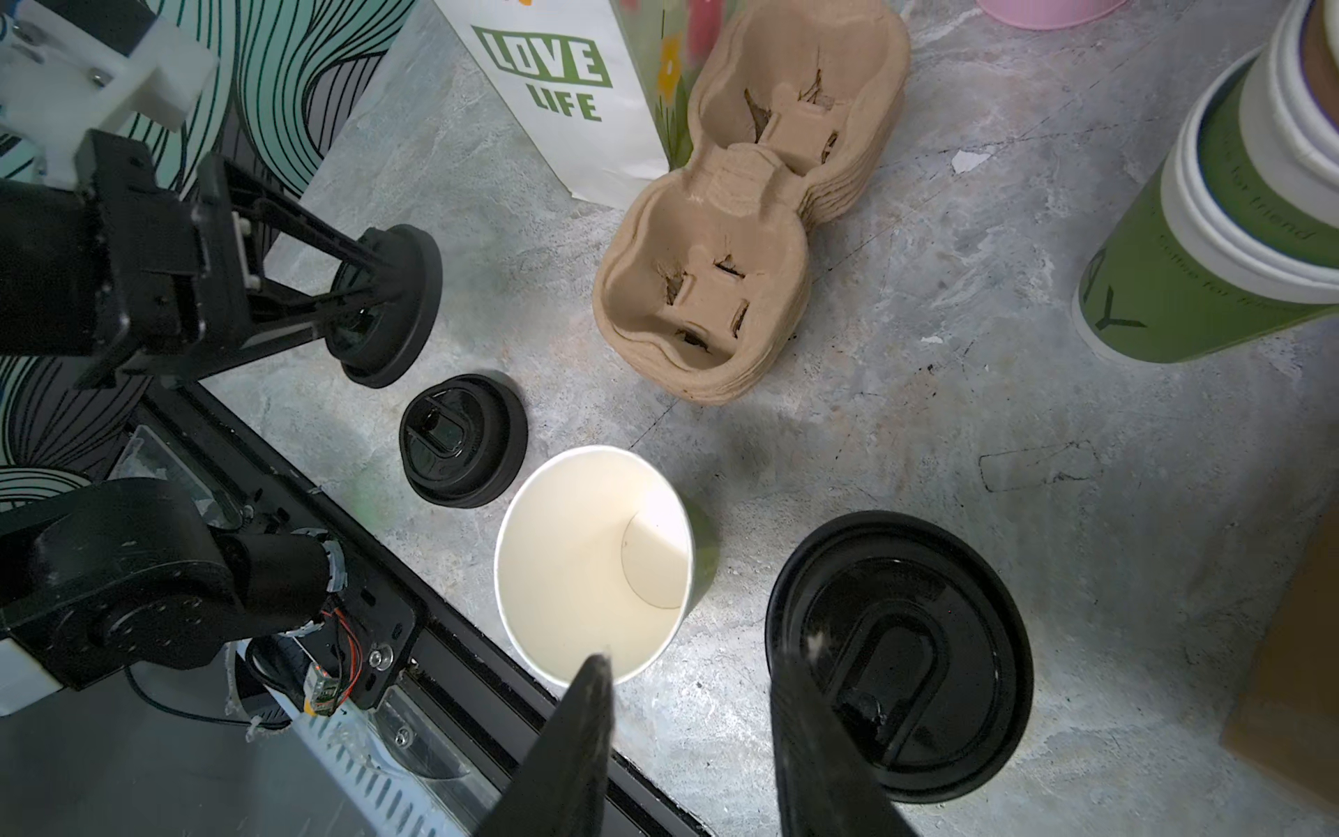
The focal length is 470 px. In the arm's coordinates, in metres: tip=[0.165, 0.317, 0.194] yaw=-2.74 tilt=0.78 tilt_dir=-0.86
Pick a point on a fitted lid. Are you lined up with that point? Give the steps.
Fitted lid: at (897, 680)
Going straight down, the gripper lands at: (778, 595)
Offset right in the picture ≈ 0.048 m
Offset up in the picture ≈ -0.016 m
Picture right, in the arm's axes = (cos(yaw), sin(yaw)) = (cos(-2.74), sin(-2.74)) = (-0.920, -0.391)
Picture up, in the arm's axes = (-sin(yaw), cos(yaw)) = (0.391, -0.920)
Move = offset right * picture right + offset up * picture up = 0.048 * (-0.920, -0.391) + (-0.016) * (0.391, -0.920) = (-0.050, -0.004) m
Goal = tip + move = (0.165, 0.317) + (-0.050, -0.004) = (0.115, 0.313) m
Length of the move = sqrt((-0.050)^2 + (-0.004)^2) = 0.050 m
Lined up (within 0.02 m)? 0.050 >= 0.02, so no
